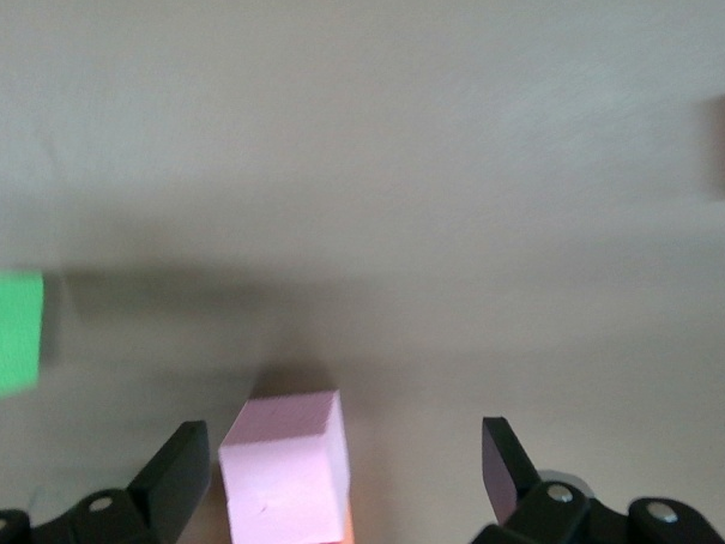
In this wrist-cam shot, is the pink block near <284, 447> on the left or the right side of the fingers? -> left
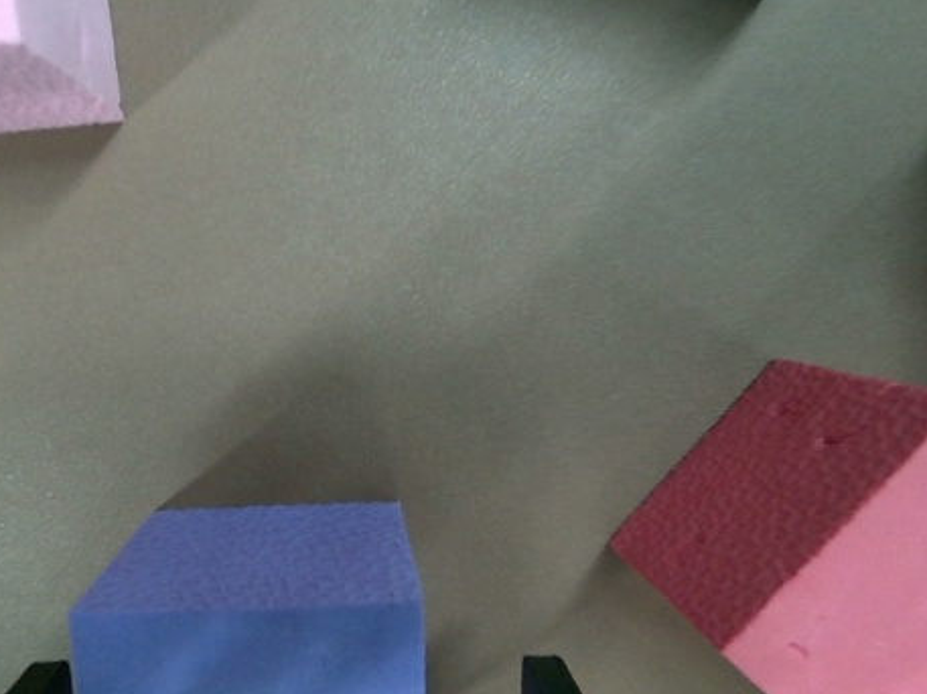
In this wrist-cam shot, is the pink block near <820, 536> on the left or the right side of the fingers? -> right
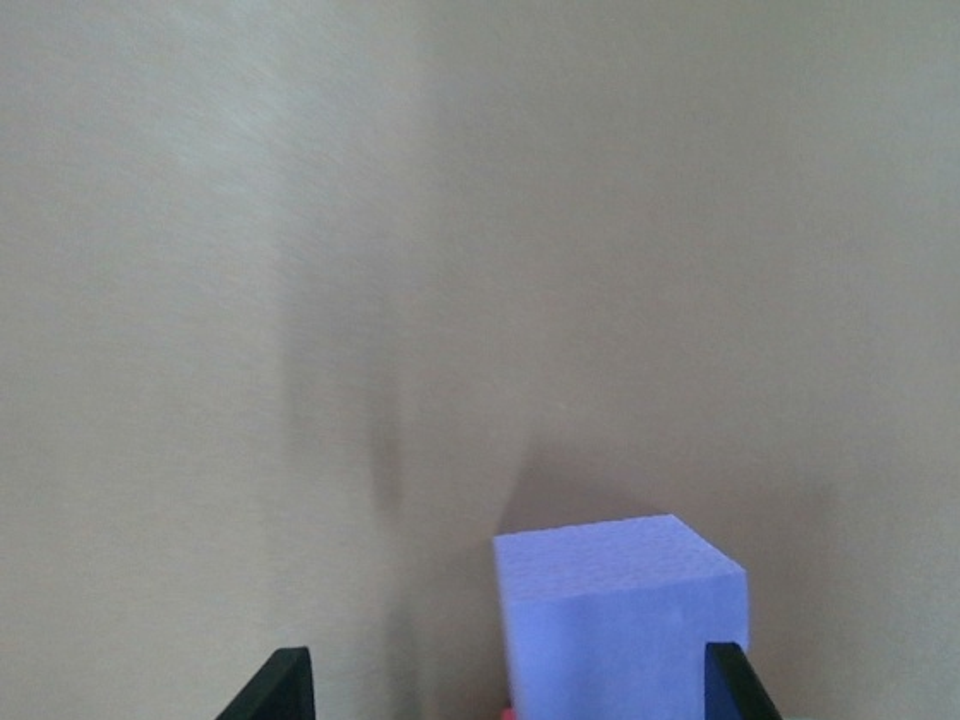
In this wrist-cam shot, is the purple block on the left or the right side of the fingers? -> right
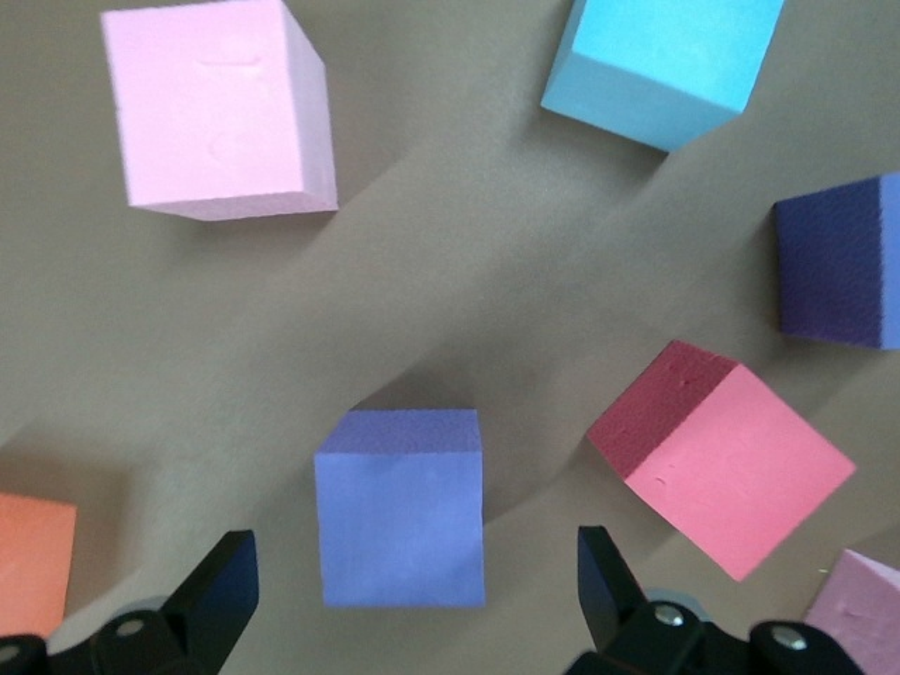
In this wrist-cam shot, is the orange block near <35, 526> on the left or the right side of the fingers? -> left
